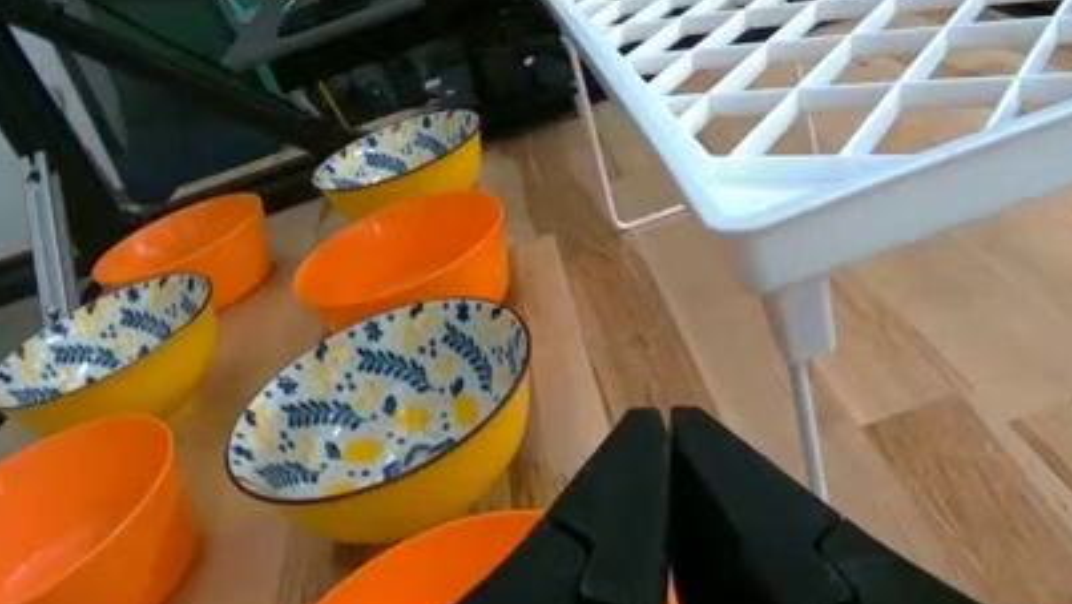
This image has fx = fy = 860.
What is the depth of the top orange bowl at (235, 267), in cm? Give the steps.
Physical span ≈ 10.7 cm
Edges: (117, 286), (266, 237)
Apparent span = √((266 − 117)² + (286 − 237)²) = 157 px
Distance = focal length × physical span ÷ apparent span = 860 × 10.7 ÷ 157 = 58.6 cm
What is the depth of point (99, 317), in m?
0.507
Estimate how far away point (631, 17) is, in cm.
27.9
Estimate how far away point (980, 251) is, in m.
0.383
